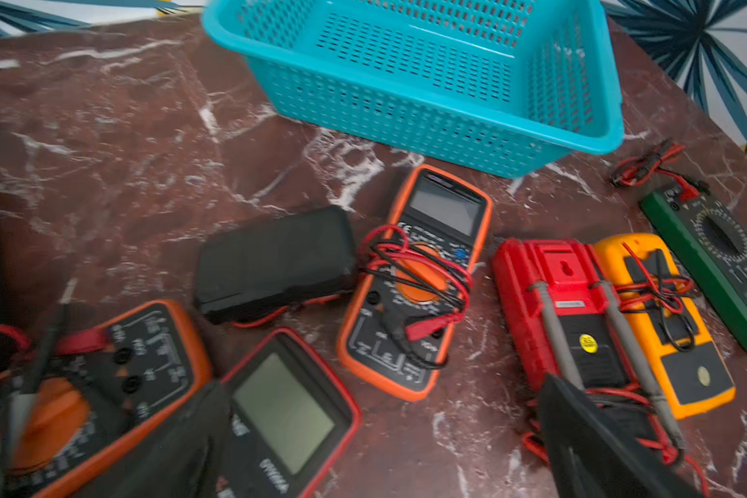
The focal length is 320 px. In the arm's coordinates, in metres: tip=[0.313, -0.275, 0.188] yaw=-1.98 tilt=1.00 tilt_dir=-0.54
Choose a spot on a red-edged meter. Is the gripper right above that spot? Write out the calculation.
Red-edged meter: at (288, 410)
Spot straight below the gripper: (344, 398)
Offset right in the image ≈ -0.037 m
Offset up in the image ≈ -0.006 m
Image right, in the arm's axes = (cos(yaw), sin(yaw)) = (cos(-1.98), sin(-1.98)) = (-0.398, -0.917)
Image up, in the arm's axes = (-sin(yaw), cos(yaw)) = (0.917, -0.398)
Move = offset right × image right + offset up × image up = -0.037 × (-0.398, -0.917) + (-0.006) × (0.917, -0.398) = (0.009, 0.036) m
Goal = tip + move = (0.313, -0.275) + (0.009, 0.036) = (0.322, -0.239) m
Distance to move = √(0.009² + 0.036²) = 0.037 m
Lined up (within 0.02 m)? 0.037 ≥ 0.02, so no
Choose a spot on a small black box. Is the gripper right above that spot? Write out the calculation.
Small black box: at (273, 260)
Spot straight below the gripper: (344, 398)
Offset right in the image ≈ -0.058 m
Offset up in the image ≈ 0.084 m
Image right, in the arm's axes = (cos(yaw), sin(yaw)) = (cos(-1.98), sin(-1.98)) = (-0.398, -0.917)
Image up, in the arm's axes = (-sin(yaw), cos(yaw)) = (0.917, -0.398)
Move = offset right × image right + offset up × image up = -0.058 × (-0.398, -0.917) + 0.084 × (0.917, -0.398) = (0.100, 0.020) m
Goal = tip + move = (0.313, -0.275) + (0.100, 0.020) = (0.413, -0.255) m
Distance to move = √(0.100² + 0.020²) = 0.102 m
Lined up (within 0.02 m)? 0.102 ≥ 0.02, so no
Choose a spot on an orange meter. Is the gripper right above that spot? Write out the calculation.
Orange meter: at (416, 280)
Spot straight below the gripper: (344, 398)
Offset right in the image ≈ 0.048 m
Offset up in the image ≈ 0.073 m
Image right, in the arm's axes = (cos(yaw), sin(yaw)) = (cos(-1.98), sin(-1.98)) = (-0.398, -0.917)
Image up, in the arm's axes = (-sin(yaw), cos(yaw)) = (0.917, -0.398)
Move = offset right × image right + offset up × image up = 0.048 × (-0.398, -0.917) + 0.073 × (0.917, -0.398) = (0.048, -0.073) m
Goal = tip + move = (0.313, -0.275) + (0.048, -0.073) = (0.361, -0.348) m
Distance to move = √(0.048² + (-0.073)²) = 0.087 m
Lined up (within 0.02 m)? 0.087 ≥ 0.02, so no
